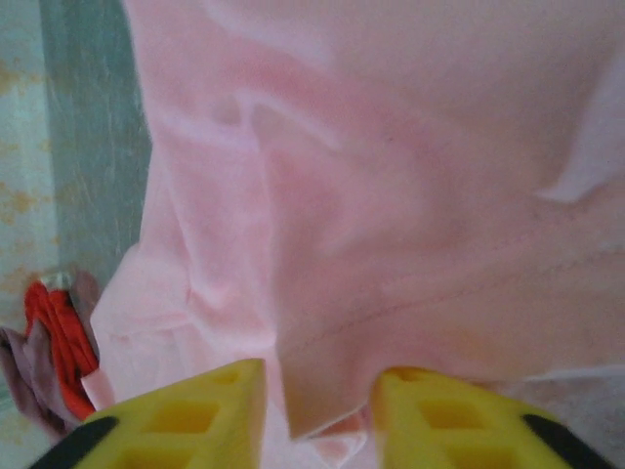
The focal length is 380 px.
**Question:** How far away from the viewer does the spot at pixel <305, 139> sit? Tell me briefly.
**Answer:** It's about 0.100 m away.

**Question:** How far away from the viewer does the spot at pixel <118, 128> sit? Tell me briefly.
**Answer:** It's about 0.202 m away.

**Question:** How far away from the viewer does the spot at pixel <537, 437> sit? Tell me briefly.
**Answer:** It's about 0.057 m away.

